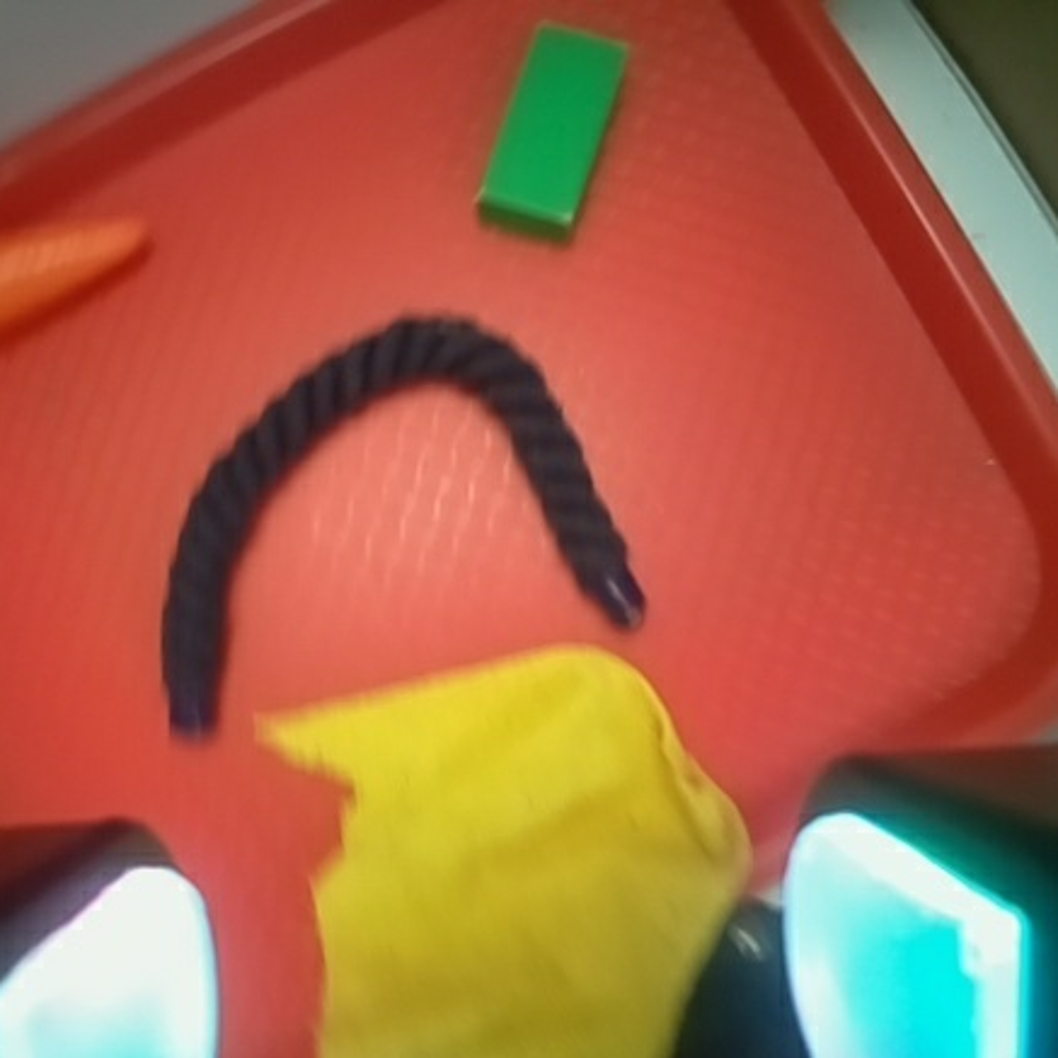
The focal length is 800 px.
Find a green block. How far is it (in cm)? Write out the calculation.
Location: (565, 90)
Edges: (507, 116), (599, 146)
Size in pixels = √((599 − 507)² + (146 − 116)²) = 97 px
Real size ≈ 2.9 cm
Distance from the camera = focal length × real size / size in pixels = 800 × 2.9 / 97 = 23.9 cm
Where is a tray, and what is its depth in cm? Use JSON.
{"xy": [846, 473], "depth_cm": 23.7}
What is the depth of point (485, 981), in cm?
20.5
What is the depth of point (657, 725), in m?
0.224
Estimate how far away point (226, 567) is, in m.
0.232
